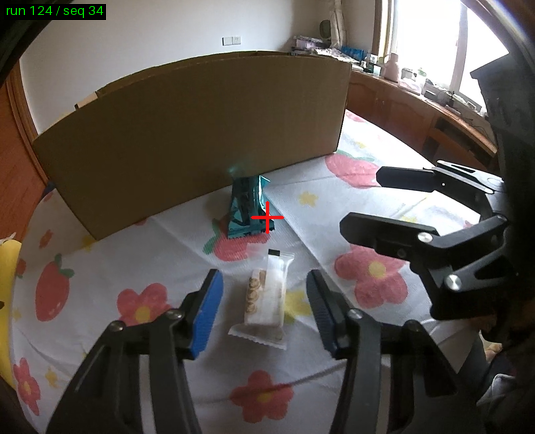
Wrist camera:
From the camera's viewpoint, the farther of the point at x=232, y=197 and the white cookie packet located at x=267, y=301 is the point at x=232, y=197.
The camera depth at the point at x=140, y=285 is 13.4 centimeters.
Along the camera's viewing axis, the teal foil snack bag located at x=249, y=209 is 16.8 centimeters out.
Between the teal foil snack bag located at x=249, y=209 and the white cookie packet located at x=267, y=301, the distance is 7.8 centimeters.
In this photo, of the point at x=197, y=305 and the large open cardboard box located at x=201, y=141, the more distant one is the large open cardboard box located at x=201, y=141.
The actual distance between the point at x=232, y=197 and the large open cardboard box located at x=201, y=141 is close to 5.6 centimeters.
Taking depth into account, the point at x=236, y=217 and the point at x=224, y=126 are 7.8 centimeters apart.
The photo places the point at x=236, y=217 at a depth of 17.0 centimeters.
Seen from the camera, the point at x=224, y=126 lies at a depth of 15.5 centimeters.
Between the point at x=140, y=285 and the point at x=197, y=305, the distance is 8.8 centimeters.
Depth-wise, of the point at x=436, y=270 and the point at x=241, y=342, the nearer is the point at x=436, y=270.
